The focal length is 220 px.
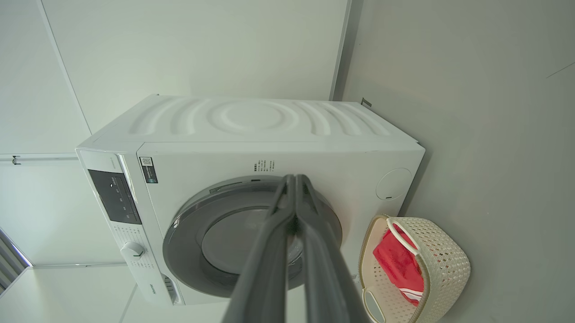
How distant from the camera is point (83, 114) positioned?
61.8 centimetres

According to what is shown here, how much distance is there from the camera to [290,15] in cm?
61.0

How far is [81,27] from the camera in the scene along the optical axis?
0.523m

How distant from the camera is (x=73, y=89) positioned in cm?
59.4

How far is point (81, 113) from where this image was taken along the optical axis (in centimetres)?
61.6

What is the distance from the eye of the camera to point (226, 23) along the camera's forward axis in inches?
22.93

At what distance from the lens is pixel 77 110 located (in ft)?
2.001

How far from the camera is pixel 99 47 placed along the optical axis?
53.7cm
